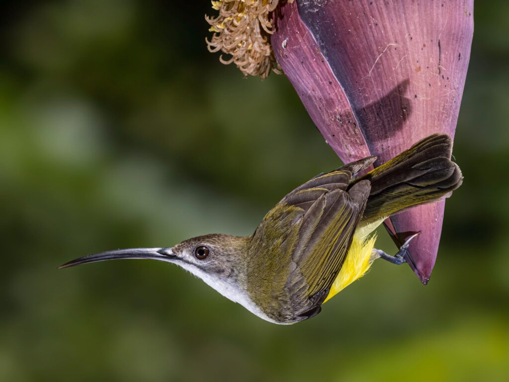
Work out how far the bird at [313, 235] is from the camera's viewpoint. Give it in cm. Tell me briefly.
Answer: Looking through the camera, the bird at [313, 235] is about 32.9 centimetres away.
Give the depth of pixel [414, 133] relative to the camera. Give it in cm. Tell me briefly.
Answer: From the lens, pixel [414, 133] is about 32.7 centimetres away.
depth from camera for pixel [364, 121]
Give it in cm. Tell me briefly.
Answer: Relative to the camera, pixel [364, 121] sits at a depth of 33.0 centimetres.
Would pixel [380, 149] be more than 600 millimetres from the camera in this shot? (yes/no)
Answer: no
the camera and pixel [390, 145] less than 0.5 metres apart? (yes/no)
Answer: yes
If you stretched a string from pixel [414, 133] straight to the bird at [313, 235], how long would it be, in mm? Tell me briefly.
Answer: A string stretched from pixel [414, 133] to the bird at [313, 235] would measure 49 millimetres.
